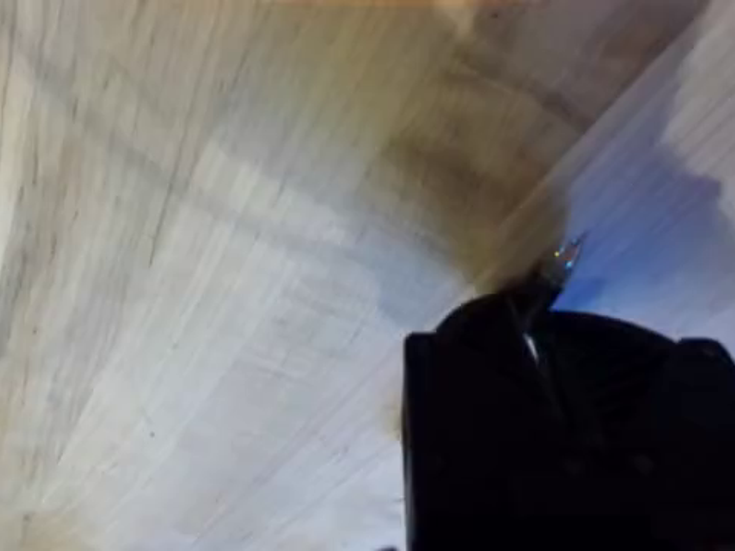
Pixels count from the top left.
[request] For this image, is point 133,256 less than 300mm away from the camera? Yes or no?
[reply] Yes
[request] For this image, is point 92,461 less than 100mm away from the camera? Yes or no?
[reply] No
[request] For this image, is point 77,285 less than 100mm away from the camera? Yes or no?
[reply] No
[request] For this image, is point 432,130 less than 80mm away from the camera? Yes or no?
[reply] No
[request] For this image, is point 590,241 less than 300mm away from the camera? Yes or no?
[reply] Yes
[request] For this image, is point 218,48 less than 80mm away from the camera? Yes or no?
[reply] No
